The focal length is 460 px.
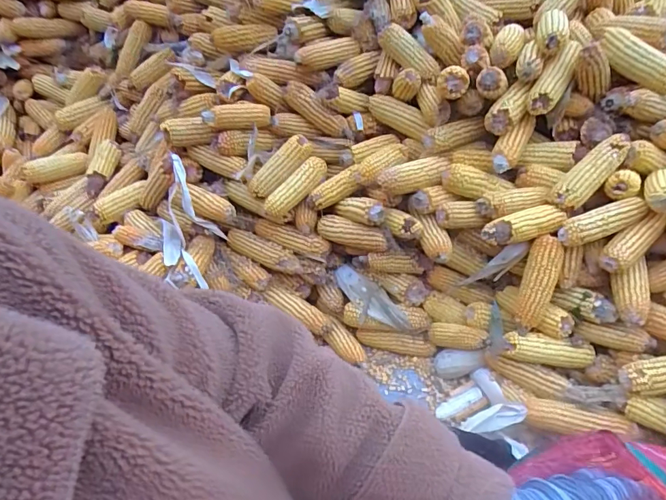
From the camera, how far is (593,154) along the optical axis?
73.8 cm

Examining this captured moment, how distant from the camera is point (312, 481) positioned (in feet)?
1.043

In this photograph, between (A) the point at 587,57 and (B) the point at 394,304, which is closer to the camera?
(A) the point at 587,57

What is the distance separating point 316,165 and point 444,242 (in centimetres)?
27.3

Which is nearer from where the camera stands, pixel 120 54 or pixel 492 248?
pixel 492 248

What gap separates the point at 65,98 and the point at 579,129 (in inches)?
44.71

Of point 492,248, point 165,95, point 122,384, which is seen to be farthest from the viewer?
point 165,95

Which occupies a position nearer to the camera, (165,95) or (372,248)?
(372,248)

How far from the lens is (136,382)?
0.699 feet

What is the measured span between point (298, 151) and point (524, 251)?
435mm

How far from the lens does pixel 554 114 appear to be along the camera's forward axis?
2.624 feet

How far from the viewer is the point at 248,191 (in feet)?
2.852

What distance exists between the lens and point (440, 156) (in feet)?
2.734

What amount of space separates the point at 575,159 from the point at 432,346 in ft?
1.360

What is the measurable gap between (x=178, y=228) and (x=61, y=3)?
2.165 ft

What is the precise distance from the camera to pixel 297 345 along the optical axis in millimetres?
333

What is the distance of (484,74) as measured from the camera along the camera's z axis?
0.757 m

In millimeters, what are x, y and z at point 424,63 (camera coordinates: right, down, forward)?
(167, -340, 840)

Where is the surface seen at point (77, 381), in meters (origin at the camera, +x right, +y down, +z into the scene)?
(-0.088, 0.045, 0.156)

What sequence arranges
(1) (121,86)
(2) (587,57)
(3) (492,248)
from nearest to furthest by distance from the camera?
(2) (587,57) < (3) (492,248) < (1) (121,86)

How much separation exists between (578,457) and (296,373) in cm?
26.2

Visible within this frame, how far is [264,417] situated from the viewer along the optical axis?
0.303 meters

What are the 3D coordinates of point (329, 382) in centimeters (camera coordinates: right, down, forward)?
(-0.3, 9.2, 31.8)
